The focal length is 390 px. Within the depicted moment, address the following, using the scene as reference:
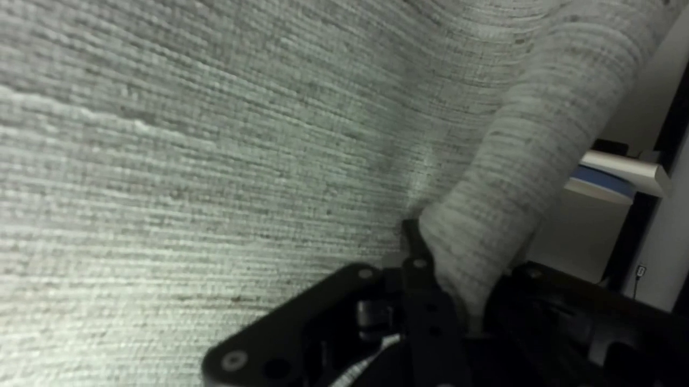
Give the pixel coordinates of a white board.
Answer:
(624, 169)

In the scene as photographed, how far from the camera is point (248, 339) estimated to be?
92 mm

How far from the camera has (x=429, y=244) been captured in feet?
0.460

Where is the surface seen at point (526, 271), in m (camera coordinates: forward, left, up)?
(0.121, -0.055, -0.023)

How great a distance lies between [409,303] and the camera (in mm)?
99

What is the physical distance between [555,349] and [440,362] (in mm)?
25

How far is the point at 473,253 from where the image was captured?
126mm

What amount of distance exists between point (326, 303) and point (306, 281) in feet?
0.176

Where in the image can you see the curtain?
[226,162]

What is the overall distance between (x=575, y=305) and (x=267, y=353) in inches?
3.23

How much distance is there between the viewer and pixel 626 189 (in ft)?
3.219

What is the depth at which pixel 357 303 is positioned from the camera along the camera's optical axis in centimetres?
11.3

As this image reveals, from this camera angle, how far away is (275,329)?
96 mm

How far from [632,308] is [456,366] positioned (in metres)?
0.060

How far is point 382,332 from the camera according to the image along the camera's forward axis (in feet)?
0.407

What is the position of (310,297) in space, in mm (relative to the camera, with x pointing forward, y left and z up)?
(109, 10, -28)

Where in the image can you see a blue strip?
(603, 180)
